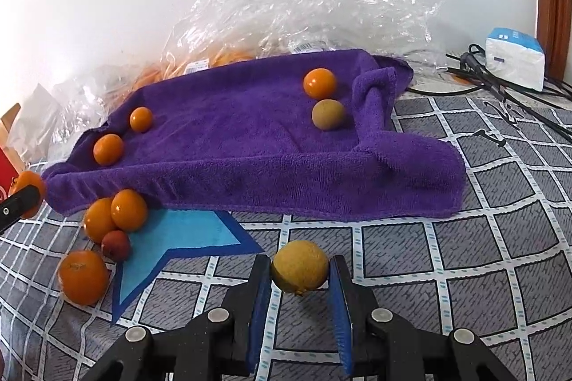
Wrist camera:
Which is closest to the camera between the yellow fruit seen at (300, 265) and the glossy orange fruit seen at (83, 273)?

yellow fruit

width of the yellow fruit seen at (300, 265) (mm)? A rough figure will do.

24

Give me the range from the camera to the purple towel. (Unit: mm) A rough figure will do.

236

